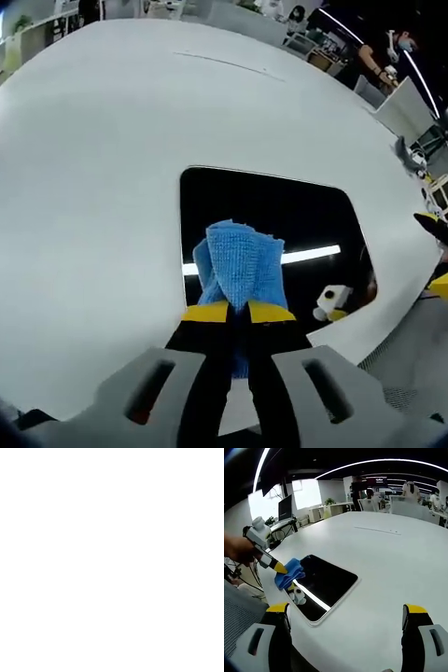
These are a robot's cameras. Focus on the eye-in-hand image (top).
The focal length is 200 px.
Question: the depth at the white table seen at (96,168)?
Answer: The distance from the camera to the white table seen at (96,168) is 15.1 centimeters.

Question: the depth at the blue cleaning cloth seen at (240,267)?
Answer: The distance from the camera to the blue cleaning cloth seen at (240,267) is 12.3 centimeters.

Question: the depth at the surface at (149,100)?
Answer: The distance from the camera to the surface at (149,100) is 21.8 centimeters.

